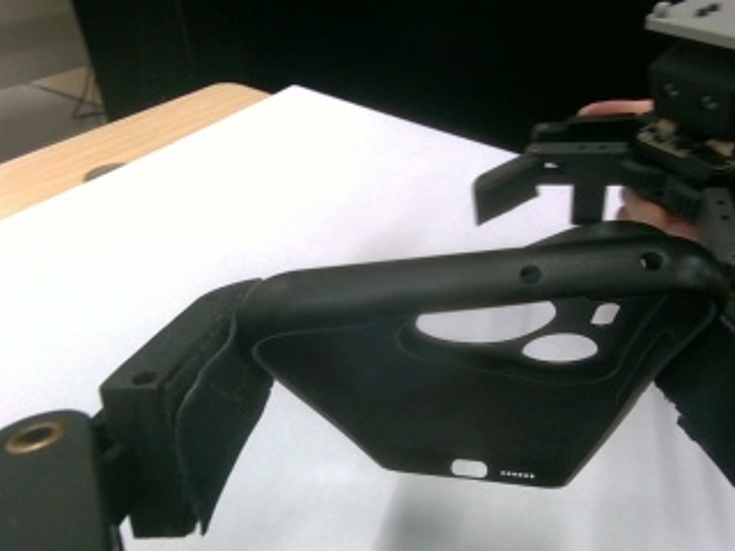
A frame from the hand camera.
Q1. How far off is the point at (605,386) from whoever took this picture?
(1) 6 centimetres
(2) 9 centimetres
(3) 3 centimetres
(4) 4 centimetres
A1. 2

Q2. ok so the point at (444,244) and the point at (437,44), which one is further away from the camera in this shot
(1) the point at (437,44)
(2) the point at (444,244)
A2. 1

Q3. Work out how far the point at (157,448) is from the point at (444,244).
(1) 35 centimetres
(2) 84 centimetres
(3) 54 centimetres
(4) 130 centimetres
A3. 1

Q4. What's the spatial distance between the point at (683,72) and the point at (414,455)?
(1) 20 centimetres
(2) 41 centimetres
(3) 9 centimetres
A4. 1

Q5. I'm checking: the point at (414,455) further than 5 centimetres from the camera?
(1) No
(2) Yes
A5. 2

Q6. Depth comparison between the point at (194,228) and the point at (157,448): which is farther?
(1) the point at (194,228)
(2) the point at (157,448)
A6. 1

Q7. For this image, determine the depth of the point at (683,72).
(1) 43 centimetres
(2) 20 centimetres
A7. 2

Q8. Measure how far the point at (437,44) and the point at (605,386) are from each other.
(1) 27 centimetres
(2) 54 centimetres
(3) 107 centimetres
(4) 211 centimetres
A8. 3

